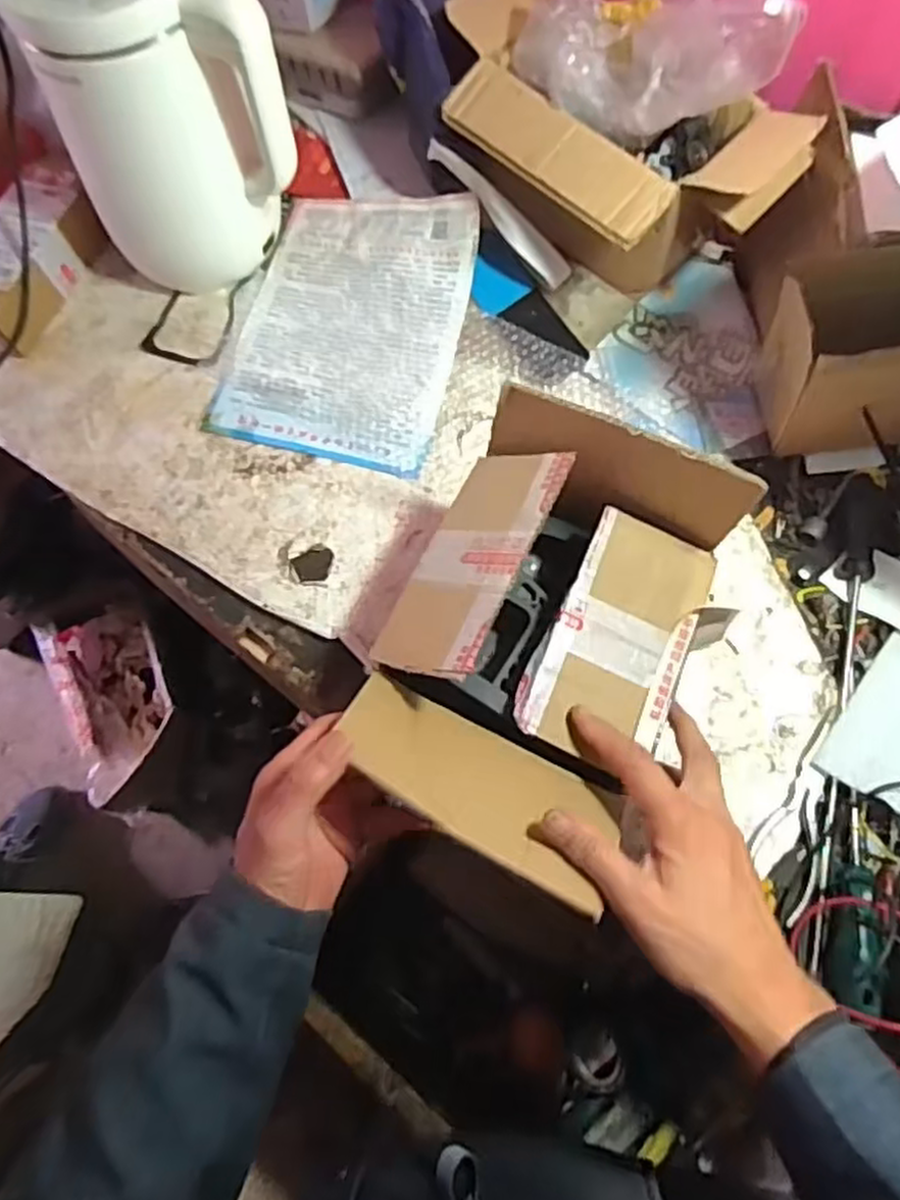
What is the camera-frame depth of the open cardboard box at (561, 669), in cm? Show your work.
Edge pixels: (627, 428), (461, 845)
Physical size across the line of sight ≈ 29.3 cm
Size in the image = √((627 − 461)² + (845 − 428)²) = 449 px
Focal length ≈ 760 px
Depth = focal length × physical size / size in the image = 760 × 29.3 / 449 = 49.6 cm
